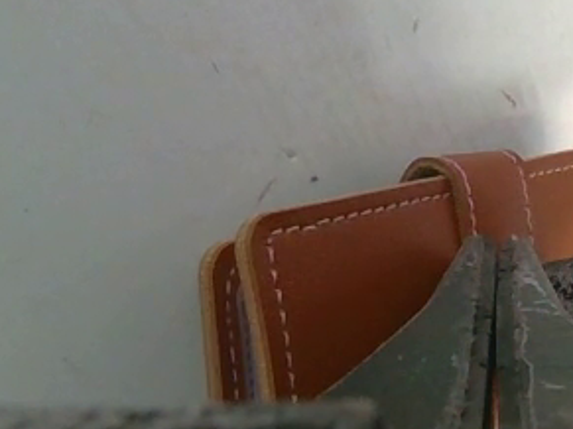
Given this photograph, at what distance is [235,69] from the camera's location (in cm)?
13.9

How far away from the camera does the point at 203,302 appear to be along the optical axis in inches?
5.35

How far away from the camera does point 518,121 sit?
7.37 inches

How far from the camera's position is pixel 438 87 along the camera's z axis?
6.70 inches

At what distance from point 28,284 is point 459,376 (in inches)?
2.42

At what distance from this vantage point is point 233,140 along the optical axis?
0.459 feet

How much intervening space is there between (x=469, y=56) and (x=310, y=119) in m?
0.047

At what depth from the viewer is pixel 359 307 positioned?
132 millimetres

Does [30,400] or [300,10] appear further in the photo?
[300,10]

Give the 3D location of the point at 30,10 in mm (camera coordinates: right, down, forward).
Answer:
(-32, -27, 120)

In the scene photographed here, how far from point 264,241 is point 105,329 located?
2.5 cm

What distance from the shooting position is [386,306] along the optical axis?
0.445ft

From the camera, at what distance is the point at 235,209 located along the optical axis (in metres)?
0.140

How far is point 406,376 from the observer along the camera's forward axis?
0.086 metres

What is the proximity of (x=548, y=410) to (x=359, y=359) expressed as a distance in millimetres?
59

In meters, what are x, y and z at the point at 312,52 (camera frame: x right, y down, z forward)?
(0.005, -0.028, 0.149)

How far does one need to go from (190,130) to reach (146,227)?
0.052ft

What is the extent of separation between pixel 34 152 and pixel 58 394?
0.032 meters

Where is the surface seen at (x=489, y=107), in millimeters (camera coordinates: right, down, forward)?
(44, -23, 180)
